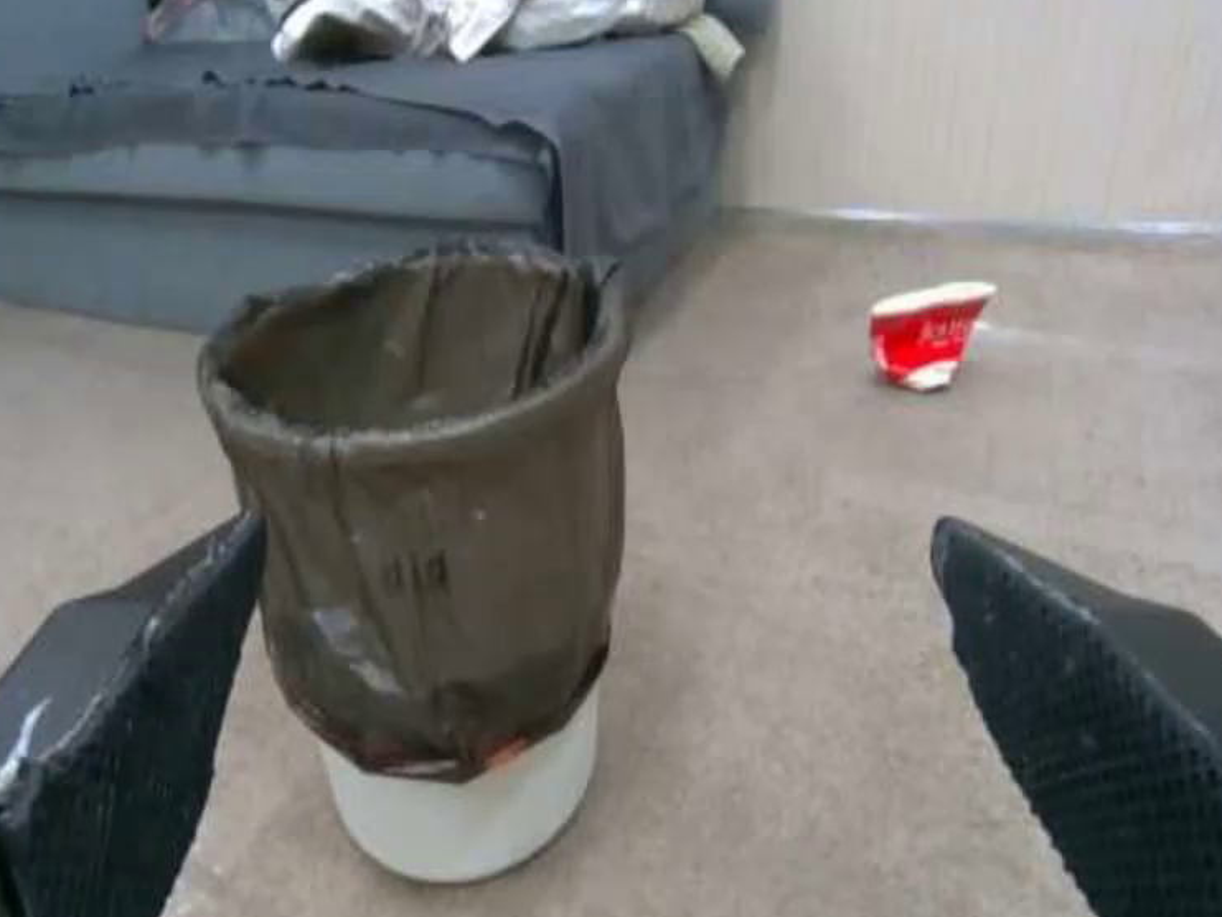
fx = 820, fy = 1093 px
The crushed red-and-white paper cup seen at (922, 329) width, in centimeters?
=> ~11.7 cm.
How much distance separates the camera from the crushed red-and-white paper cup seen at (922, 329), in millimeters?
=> ~963 mm.
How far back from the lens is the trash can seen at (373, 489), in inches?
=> ~15.5 in.
